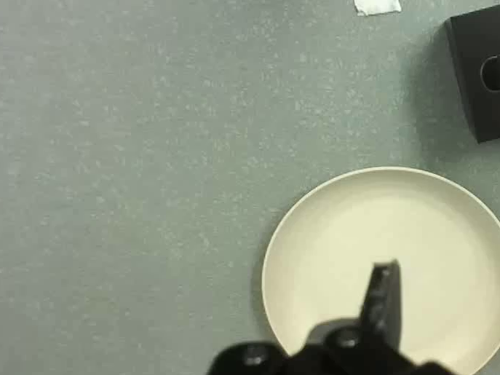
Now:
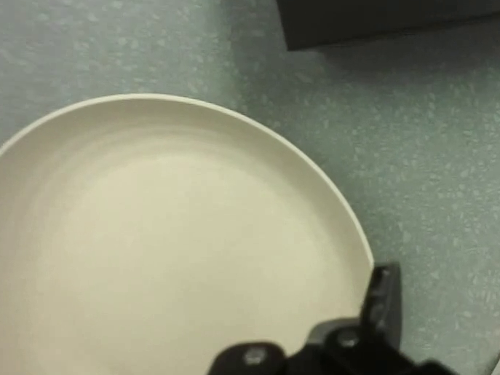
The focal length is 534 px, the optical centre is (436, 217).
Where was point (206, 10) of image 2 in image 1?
[402, 110]
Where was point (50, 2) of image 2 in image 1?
[309, 113]
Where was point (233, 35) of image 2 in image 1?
[418, 123]
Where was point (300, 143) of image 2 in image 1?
[458, 185]
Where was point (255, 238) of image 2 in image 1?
[430, 246]
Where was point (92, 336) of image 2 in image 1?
[327, 316]
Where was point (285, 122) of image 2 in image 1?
[449, 172]
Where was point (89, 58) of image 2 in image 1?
[330, 144]
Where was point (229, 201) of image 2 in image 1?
[415, 224]
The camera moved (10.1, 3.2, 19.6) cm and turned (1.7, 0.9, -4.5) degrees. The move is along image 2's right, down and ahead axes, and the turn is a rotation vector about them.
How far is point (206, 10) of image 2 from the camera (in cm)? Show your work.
In image 1: (402, 110)
Lens distortion: small
Corrected for the turn = (402, 110) rotated by (-1.7, -0.9, 4.5) degrees = (402, 124)
Parallax in x = 402 - 206 = 196 px
Pixels from centre = 402 - 436 = -34 px
Depth = (focal length × move right - pixels from centre × move ahead) / parallax = (534 × 10.1 - (-34) × 19.6) / 196 = (5393.4 - (-666.4)) / 196 = 6059.8 / 196 = 30.9 cm
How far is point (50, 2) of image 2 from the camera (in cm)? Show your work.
In image 1: (309, 113)
Lens distortion: small
Corrected for the turn = (309, 113) rotated by (-1.7, -0.9, 4.5) degrees = (309, 119)
Parallax in x = 309 - 50 = 259 px
Pixels from centre = 309 - 436 = -127 px
Depth = (focal length × move right - pixels from centre × move ahead) / parallax = (534 × 10.1 - (-127) × 19.6) / 259 = (5393.4 - (-2489.2)) / 259 = 7882.6 / 259 = 30.4 cm
